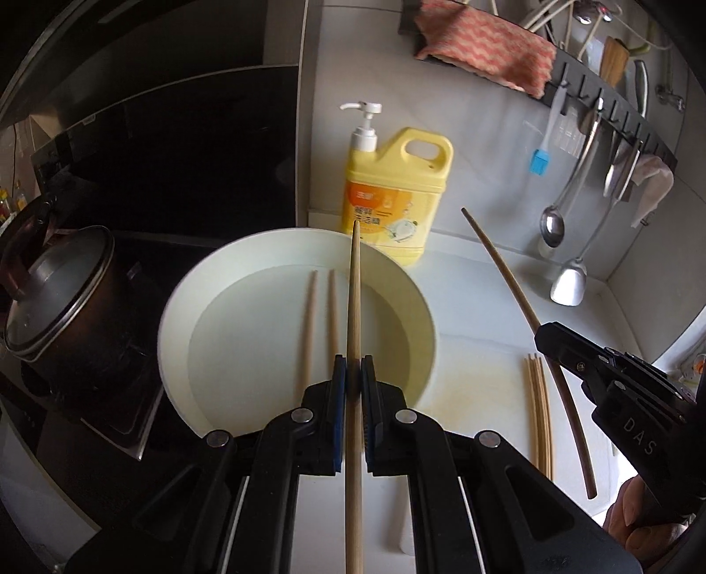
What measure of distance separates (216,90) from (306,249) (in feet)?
0.873

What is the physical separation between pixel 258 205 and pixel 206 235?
0.432 ft

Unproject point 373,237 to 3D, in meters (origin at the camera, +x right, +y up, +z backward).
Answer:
(0.029, 0.086, -0.395)

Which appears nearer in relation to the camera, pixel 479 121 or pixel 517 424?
pixel 517 424

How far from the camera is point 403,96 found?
1.023ft

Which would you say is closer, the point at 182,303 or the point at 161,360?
the point at 161,360

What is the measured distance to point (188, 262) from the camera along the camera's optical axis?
0.401 meters

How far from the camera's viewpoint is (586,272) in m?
0.393

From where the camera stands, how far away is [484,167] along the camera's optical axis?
37.1cm

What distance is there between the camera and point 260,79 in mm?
240

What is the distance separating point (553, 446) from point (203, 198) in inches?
24.84

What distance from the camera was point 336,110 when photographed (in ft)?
1.109

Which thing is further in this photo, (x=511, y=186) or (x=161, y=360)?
(x=511, y=186)

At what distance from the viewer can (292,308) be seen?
0.331 metres

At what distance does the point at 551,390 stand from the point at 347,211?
39.7 centimetres

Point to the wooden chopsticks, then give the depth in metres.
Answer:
(539,411), 0.266 metres

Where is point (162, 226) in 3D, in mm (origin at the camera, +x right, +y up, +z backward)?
(-371, 134, -418)

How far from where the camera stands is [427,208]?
1.172ft
